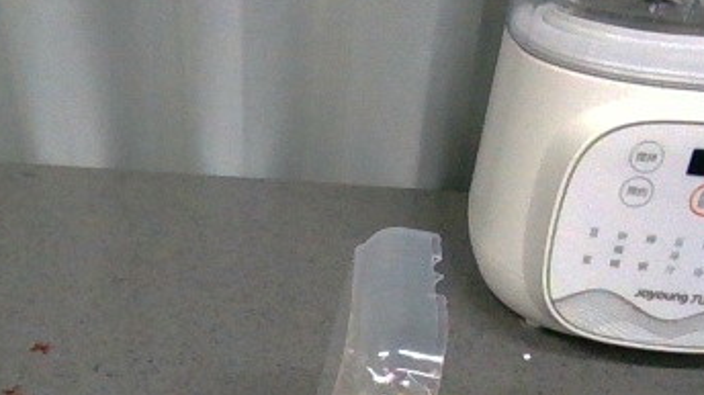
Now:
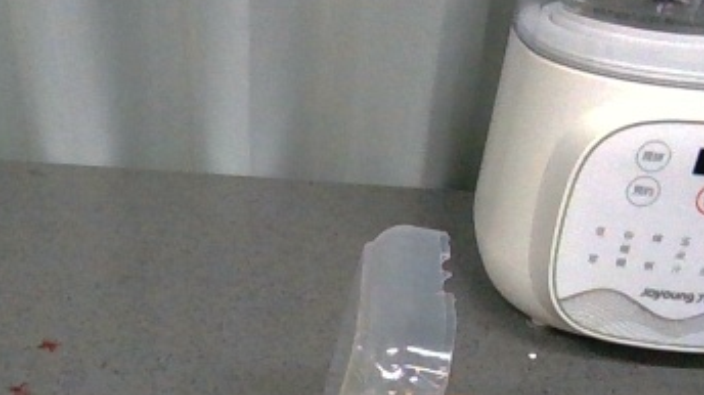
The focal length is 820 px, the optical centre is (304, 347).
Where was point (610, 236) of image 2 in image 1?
[604, 237]
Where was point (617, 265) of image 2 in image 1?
[610, 265]
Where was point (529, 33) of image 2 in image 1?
[522, 34]
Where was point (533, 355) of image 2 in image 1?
[527, 356]
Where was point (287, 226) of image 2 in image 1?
[281, 227]
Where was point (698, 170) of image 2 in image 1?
[692, 171]
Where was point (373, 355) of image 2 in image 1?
[365, 358]
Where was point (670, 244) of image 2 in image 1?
[663, 245]
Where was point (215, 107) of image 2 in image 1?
[209, 108]
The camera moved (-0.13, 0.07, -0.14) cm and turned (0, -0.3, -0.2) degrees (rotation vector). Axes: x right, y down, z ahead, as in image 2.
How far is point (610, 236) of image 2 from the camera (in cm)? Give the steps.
Same point in image 1: (604, 237)
Lens distortion: small
Corrected for the turn = (604, 237) rotated by (0, 0.3, 0.2) degrees = (609, 238)
Disparity in y = 238 - 236 = 2 px, too small to triangulate
Depth by eye ≈ 43.4 cm
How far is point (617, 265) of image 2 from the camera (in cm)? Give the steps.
Same point in image 1: (610, 265)
Lens distortion: small
Corrected for the turn = (610, 265) rotated by (0, 0.3, 0.2) degrees = (615, 266)
Disparity in x = 615 - 617 = -2 px, too small to triangulate
Depth by eye ≈ 44.2 cm
